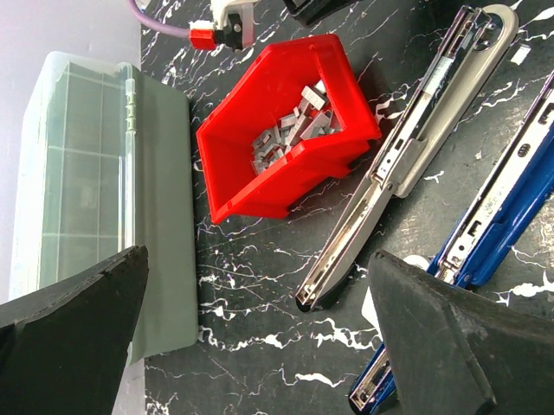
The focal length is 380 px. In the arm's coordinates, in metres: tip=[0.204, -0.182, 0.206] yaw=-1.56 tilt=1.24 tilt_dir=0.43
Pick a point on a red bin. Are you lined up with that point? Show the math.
Red bin: pixel (303, 60)
Spot straight below the gripper: (443, 263)
Offset right in the image ~ -0.112 m
Offset up in the image ~ 0.197 m
Image right, in the arm's axes = (cos(yaw), sin(yaw)) = (cos(-1.56), sin(-1.56)) = (0.011, -1.000)
Image up, in the arm's axes = (-sin(yaw), cos(yaw)) = (1.000, 0.011)
Move = offset right * image right + offset up * image up = -0.112 * (0.011, -1.000) + 0.197 * (1.000, 0.011) = (0.196, 0.114) m
Goal = tip + move = (0.204, -0.182) + (0.196, 0.114) = (0.400, -0.068) m
Length of the move = sqrt(0.196**2 + 0.114**2) = 0.227 m
Lined up (within 0.02 m)? 0.227 >= 0.02, so no
